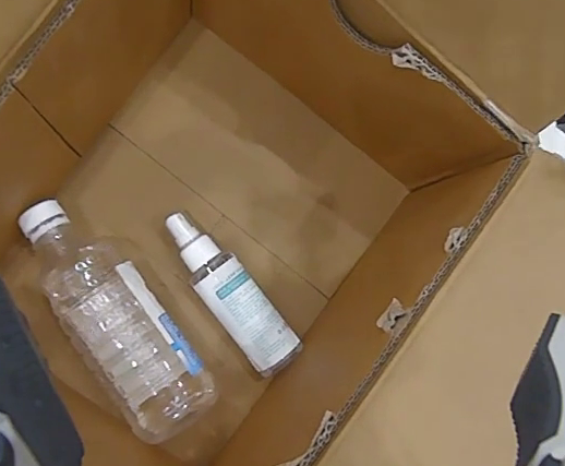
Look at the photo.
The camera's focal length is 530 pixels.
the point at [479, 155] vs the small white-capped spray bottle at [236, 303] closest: the point at [479, 155]
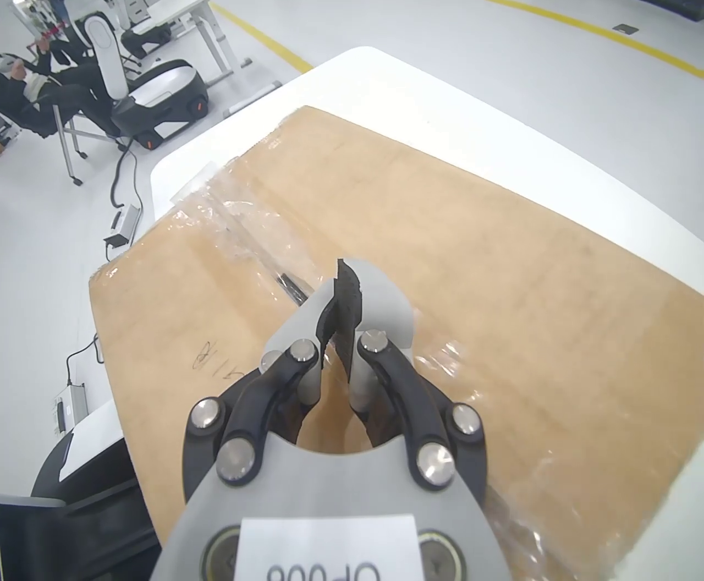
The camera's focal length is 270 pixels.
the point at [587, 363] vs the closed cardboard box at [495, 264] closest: the point at [587, 363]
